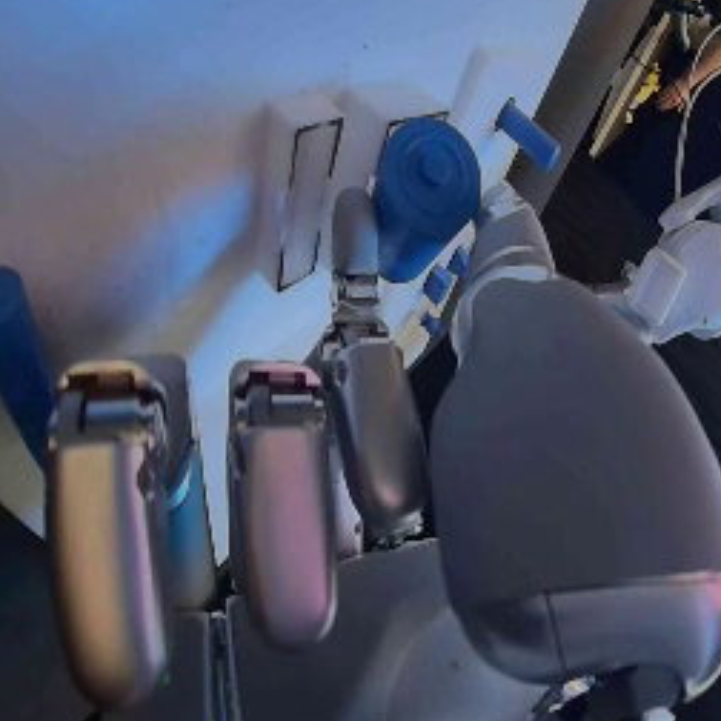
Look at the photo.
The depth of pixel <341, 55> is 0.105 m.
The depth of pixel <221, 290> is 0.133 m.
The depth of pixel <173, 58> is 0.071 m.
The depth of pixel <273, 187> is 0.113 m.
